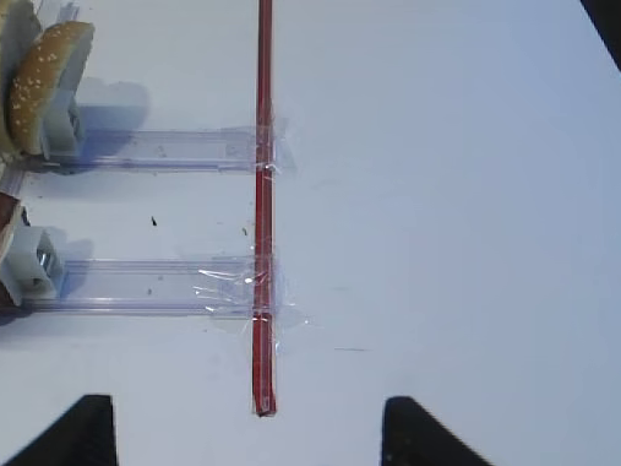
Query: I'm aiming for the red strip located at <265, 221>: left or right from here?
Result: right
Query: Forward distance along the approach axis, fingertips to the red strip located at <265, 221>? (Unit: millimeters)
Result: 262
